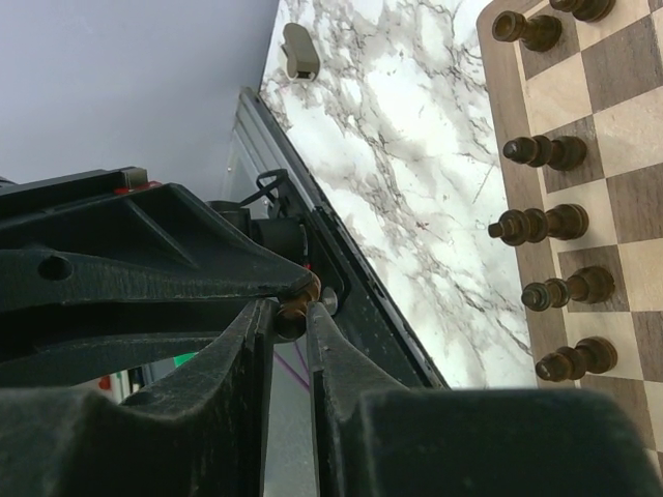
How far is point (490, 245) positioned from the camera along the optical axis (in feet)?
0.996

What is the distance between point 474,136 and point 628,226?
126 mm

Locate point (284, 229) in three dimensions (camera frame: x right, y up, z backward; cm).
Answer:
(-5.3, 2.1, -49.7)

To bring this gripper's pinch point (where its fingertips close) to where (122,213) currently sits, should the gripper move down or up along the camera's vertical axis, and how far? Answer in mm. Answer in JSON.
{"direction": "up", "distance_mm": 33}

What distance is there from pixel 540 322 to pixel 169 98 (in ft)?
1.897

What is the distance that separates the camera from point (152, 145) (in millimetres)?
673

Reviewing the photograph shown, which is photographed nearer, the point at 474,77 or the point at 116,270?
the point at 116,270

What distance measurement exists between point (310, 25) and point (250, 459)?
1.603 feet

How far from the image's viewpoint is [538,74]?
0.775 feet

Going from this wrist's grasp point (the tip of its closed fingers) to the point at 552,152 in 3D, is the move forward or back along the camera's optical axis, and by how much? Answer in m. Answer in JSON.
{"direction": "forward", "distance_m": 0.065}

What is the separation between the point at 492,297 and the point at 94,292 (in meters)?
0.248

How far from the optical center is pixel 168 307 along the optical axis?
0.159m

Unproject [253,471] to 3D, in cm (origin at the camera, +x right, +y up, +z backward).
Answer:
(-1.6, -4.7, -9.3)

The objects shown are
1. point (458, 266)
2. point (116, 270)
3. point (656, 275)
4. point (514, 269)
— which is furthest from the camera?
point (458, 266)

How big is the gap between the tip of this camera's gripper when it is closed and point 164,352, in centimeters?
4.7

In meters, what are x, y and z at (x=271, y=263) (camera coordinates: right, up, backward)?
(-0.021, -0.005, -0.158)

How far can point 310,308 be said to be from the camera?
131mm

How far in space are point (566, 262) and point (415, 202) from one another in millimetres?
148

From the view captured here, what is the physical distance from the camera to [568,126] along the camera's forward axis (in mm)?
225

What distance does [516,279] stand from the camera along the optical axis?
0.288 m

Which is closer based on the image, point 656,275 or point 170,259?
point 170,259

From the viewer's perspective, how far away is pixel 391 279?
1.314 ft

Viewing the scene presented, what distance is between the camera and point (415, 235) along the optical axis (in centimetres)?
36.7

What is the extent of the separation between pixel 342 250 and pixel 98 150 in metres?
0.420

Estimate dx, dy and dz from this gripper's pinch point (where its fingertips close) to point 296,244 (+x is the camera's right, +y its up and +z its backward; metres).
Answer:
(-0.025, 0.024, -0.351)

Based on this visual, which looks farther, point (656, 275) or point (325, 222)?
point (325, 222)

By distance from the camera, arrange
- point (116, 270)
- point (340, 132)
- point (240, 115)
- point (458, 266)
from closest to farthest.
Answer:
point (116, 270)
point (458, 266)
point (340, 132)
point (240, 115)
